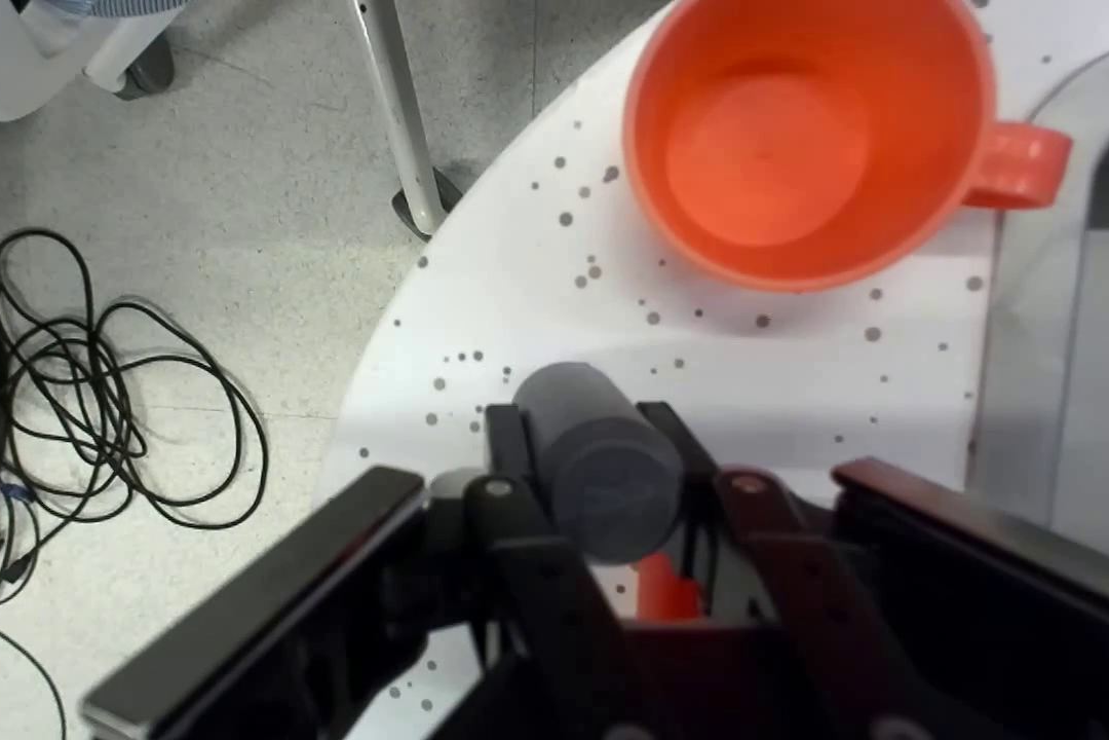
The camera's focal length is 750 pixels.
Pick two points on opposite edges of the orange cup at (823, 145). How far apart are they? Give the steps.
Real span ≈ 7.5 cm
Opposite edges: (622, 145), (1070, 145)
Apparent span = 1070 − 622 = 448 px
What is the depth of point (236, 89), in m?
0.799
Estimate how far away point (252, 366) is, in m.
0.833
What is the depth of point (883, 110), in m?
0.151
